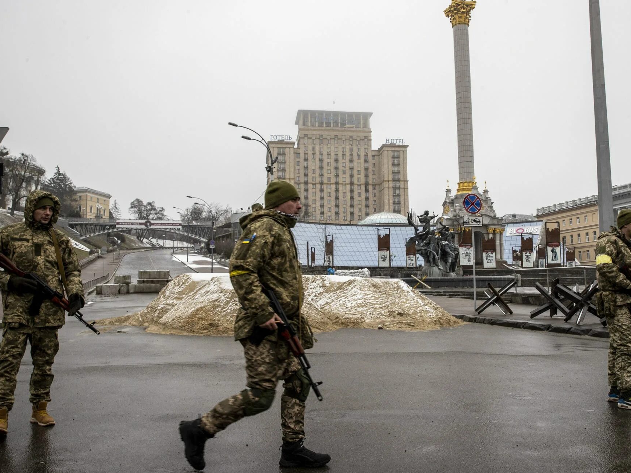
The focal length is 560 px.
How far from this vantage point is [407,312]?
42.7 feet

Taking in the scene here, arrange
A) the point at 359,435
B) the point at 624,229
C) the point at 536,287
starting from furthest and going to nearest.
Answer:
the point at 536,287
the point at 624,229
the point at 359,435

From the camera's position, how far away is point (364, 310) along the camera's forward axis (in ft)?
42.6

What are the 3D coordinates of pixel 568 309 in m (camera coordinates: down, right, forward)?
(1.72, 5.99, 13.15)

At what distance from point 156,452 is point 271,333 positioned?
132 cm

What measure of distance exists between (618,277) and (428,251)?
30.8m

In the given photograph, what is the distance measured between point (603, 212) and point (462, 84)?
70.6 meters

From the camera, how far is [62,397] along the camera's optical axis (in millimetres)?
5759

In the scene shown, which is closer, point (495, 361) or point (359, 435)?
point (359, 435)

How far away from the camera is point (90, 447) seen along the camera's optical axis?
4089 millimetres

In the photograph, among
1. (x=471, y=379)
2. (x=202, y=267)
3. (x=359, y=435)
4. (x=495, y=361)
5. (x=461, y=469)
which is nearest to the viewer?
(x=461, y=469)

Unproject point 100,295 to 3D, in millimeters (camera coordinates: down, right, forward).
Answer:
(2931, -10665, 28054)

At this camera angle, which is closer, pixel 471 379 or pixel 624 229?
pixel 624 229

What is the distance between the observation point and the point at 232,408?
3.58 m

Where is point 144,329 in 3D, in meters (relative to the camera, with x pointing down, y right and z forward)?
(2.01, -3.68, 12.16)

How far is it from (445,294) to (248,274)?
2676 cm

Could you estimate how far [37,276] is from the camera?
461cm

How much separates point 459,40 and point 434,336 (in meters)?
75.4

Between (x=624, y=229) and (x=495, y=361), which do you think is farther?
(x=495, y=361)

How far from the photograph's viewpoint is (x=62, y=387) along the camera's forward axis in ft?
20.6

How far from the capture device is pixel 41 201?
15.8 feet

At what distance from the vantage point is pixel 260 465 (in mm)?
3692

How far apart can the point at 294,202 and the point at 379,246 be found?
49398mm
